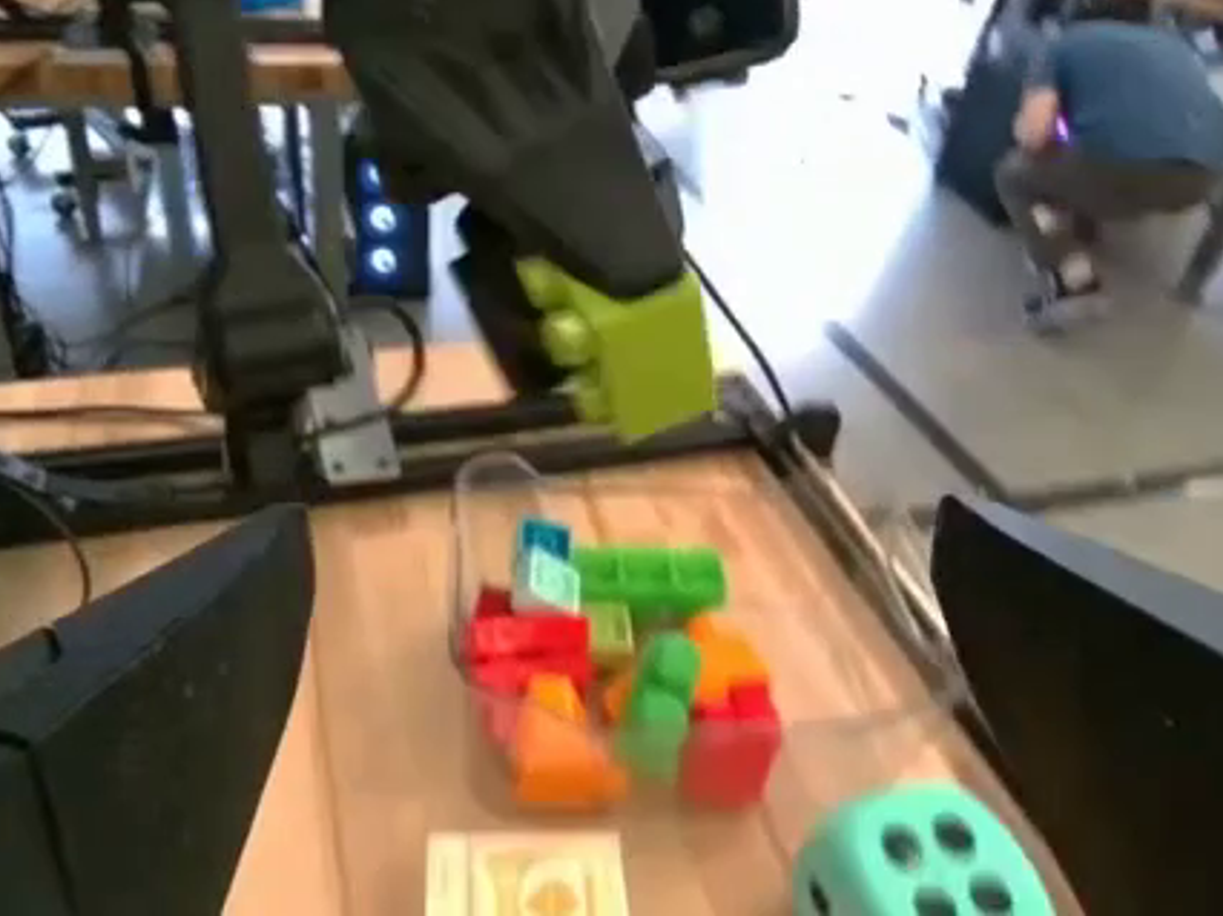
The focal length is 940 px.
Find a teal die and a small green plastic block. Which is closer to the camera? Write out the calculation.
Teal die: pixel (911, 854), depth: about 38.9 cm
Small green plastic block: pixel (630, 346), depth: about 15.9 cm
Depths: 15.9 < 38.9
Closer to the camera: small green plastic block
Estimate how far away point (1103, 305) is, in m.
2.934
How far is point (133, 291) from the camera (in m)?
2.474
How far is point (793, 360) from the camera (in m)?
2.537
